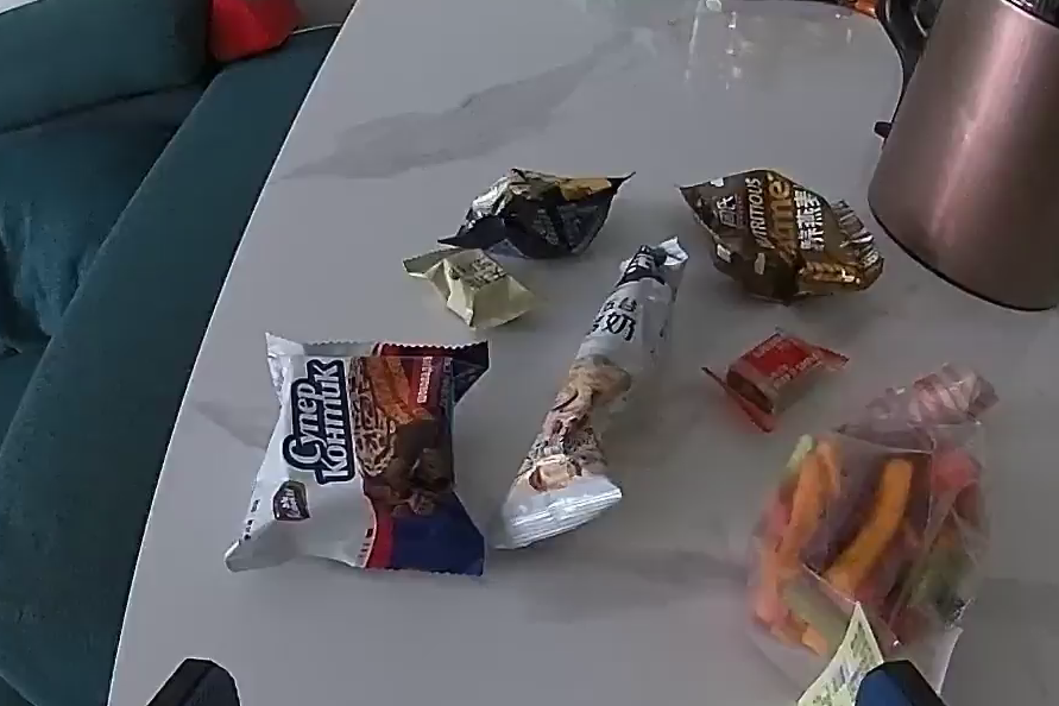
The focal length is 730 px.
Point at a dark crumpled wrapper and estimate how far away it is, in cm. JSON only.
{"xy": [543, 214], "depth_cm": 30.5}
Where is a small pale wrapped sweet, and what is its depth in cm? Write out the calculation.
Position in the image: (472, 285)
Edge pixels: (445, 310), (493, 256)
Size in pixels = √((493 - 445)² + (310 - 256)²) = 72 px
Real size ≈ 3.0 cm
Depth = focal length × real size / size in pixels = 730 × 3.0 / 72 = 30.4 cm
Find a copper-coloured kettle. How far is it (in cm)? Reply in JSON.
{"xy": [1013, 95], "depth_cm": 27.3}
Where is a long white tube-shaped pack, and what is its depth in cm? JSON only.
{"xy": [597, 404], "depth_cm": 22.7}
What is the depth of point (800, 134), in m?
0.447
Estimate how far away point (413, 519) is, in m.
0.216
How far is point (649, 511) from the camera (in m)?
0.248
